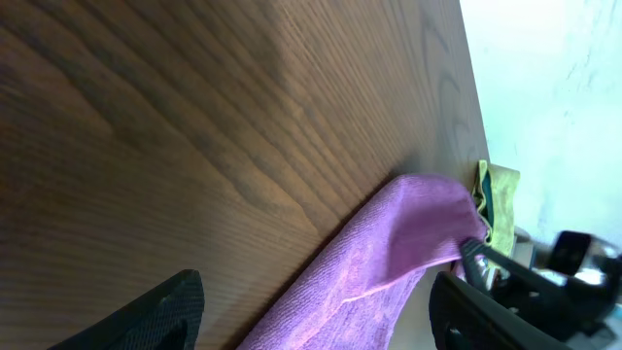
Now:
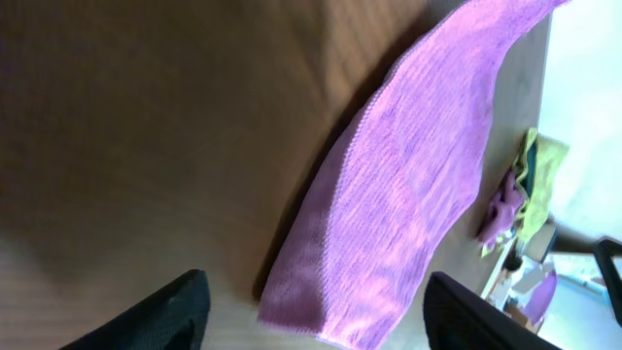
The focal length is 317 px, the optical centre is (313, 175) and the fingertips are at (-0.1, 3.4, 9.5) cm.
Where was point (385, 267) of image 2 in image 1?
[343, 345]
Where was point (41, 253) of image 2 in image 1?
out of view
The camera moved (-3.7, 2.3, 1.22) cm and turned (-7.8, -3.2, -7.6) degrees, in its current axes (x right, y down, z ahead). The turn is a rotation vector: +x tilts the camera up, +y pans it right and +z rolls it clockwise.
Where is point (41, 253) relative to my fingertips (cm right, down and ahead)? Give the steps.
In image 1: out of view, so can't triangulate
Depth by eye ≈ 9.7 cm
Right of the camera ≈ -8.5 cm
Down from the camera ≈ 2.4 cm
Offset = (right, down, depth) - fingertips = (-8.5, 2.4, 9.7) - (-0.1, 3.4, 9.5) = (-8.4, -1.0, 0.2) cm
Between the fingers? no
